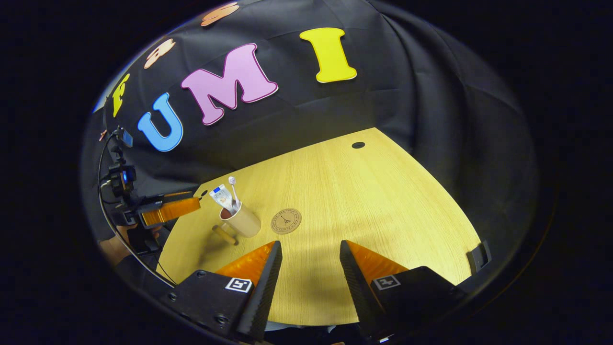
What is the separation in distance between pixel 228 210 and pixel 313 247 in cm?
24.4

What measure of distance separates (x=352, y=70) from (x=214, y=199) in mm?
697

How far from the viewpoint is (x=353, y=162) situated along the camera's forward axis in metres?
0.514

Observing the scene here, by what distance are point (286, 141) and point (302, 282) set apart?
63.7 cm

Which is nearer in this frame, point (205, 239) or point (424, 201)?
point (424, 201)

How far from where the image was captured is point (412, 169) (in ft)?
1.251

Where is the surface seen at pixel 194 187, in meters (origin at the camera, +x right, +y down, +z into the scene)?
(-0.773, 0.082, 0.854)

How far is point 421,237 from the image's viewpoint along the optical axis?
0.223m

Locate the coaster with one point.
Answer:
(286, 221)

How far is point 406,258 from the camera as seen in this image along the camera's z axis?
20.4 centimetres

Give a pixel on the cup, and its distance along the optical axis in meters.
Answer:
(242, 222), 0.362 meters

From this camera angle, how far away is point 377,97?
1.773 feet

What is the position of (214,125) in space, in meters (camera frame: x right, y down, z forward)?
(-0.419, -0.268, 0.573)

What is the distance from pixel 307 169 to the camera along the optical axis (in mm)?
580

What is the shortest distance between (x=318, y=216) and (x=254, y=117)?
1.704 feet

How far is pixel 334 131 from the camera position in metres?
0.682

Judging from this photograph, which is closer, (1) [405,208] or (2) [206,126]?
(1) [405,208]

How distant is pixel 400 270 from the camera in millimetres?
74

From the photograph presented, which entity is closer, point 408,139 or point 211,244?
point 211,244
